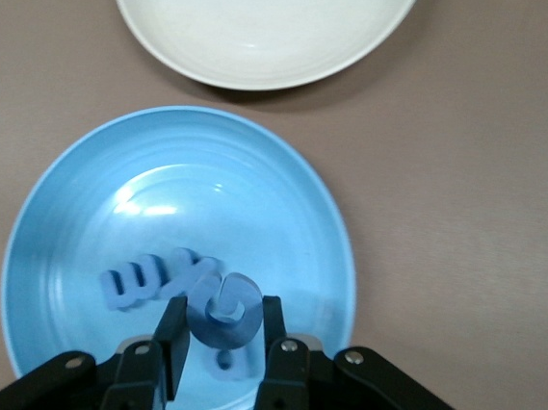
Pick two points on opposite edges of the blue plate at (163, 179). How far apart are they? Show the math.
True size ≈ 18.9 cm
Edges: (8, 246), (343, 224)
Apparent size = √((343 − 8)² + (246 − 224)²) = 336 px
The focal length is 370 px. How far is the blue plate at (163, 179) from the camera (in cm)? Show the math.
Distance from the camera = focal length × true size ÷ apparent size = 370 × 18.9 ÷ 336 = 20.8 cm
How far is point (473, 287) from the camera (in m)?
0.20
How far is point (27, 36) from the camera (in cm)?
27.0
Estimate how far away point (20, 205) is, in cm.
24.9
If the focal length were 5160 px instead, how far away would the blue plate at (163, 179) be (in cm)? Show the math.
Distance from the camera = focal length × true size ÷ apparent size = 5160 × 18.9 ÷ 336 = 290.2 cm
